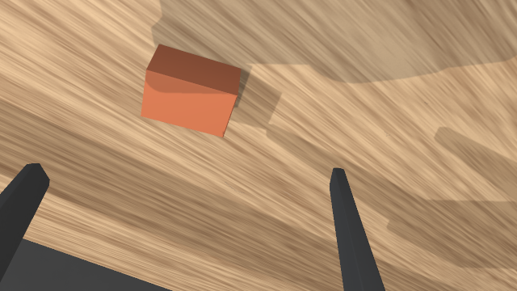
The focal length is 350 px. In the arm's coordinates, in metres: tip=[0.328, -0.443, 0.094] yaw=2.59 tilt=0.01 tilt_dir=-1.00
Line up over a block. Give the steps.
Block: pixel (190, 90)
Going straight down, the gripper lands at: (217, 49)
Error right in the picture ≈ -0.010 m
Error up in the picture ≈ -0.009 m
Picture right, in the arm's axes = (cos(yaw), sin(yaw)) = (cos(2.59), sin(2.59)) = (-0.852, 0.524)
Picture up, in the arm's axes = (-sin(yaw), cos(yaw)) = (-0.524, -0.852)
Move = error right × picture right + error up × picture up = -0.010 × (-0.852, 0.524) + (-0.009) × (-0.524, -0.852) = (0.013, 0.002) m
Goal = tip + move = (0.328, -0.443) + (0.013, 0.002) = (0.341, -0.441) m
Length of the move = √(0.013² + 0.002²) = 0.013 m
Lined up already (within 0.02 m)? 0.013 < 0.02, so yes
